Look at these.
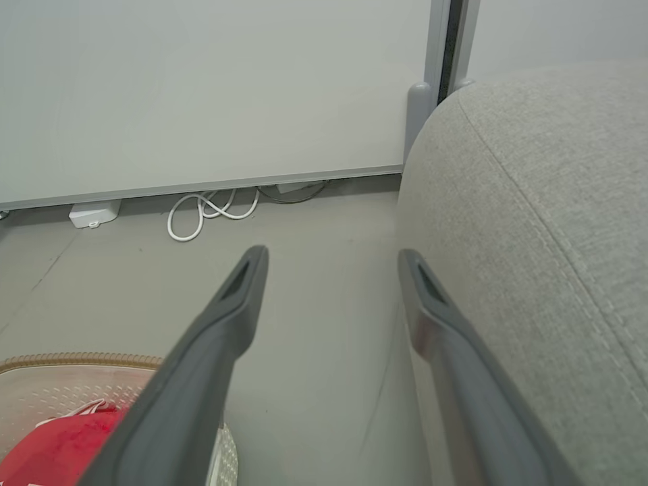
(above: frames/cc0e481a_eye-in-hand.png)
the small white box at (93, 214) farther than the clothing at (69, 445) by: 0.423 metres
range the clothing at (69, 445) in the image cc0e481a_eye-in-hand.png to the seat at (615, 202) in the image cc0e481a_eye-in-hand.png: 0.470 metres
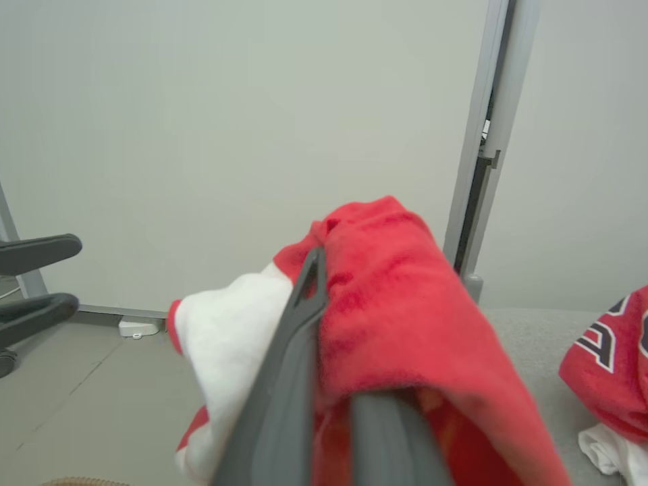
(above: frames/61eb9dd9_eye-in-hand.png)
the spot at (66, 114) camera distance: 0.633 metres
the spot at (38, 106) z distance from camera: 0.632 metres
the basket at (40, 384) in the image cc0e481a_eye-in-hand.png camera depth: 0.356 metres
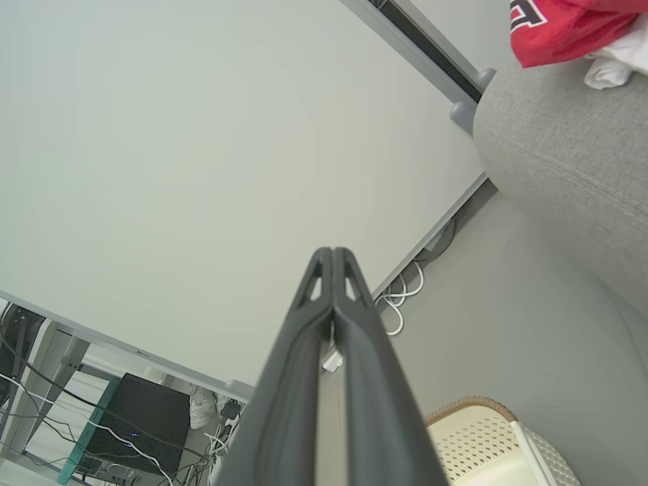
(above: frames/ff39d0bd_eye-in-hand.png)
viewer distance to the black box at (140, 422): 1.767 metres
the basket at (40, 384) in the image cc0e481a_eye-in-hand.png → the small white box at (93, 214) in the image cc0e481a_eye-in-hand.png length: 0.486 metres
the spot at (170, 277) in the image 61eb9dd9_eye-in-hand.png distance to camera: 0.770 metres
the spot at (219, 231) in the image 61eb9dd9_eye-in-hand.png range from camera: 0.706 metres
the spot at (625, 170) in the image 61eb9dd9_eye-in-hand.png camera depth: 0.563 metres
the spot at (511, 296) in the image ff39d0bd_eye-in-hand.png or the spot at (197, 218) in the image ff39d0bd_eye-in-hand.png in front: the spot at (511, 296) in the image ff39d0bd_eye-in-hand.png
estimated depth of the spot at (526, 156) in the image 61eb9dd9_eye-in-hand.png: 0.575 metres
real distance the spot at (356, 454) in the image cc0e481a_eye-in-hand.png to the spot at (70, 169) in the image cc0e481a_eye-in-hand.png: 0.723 metres
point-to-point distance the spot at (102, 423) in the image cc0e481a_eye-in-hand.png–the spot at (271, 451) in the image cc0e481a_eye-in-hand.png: 0.186 metres
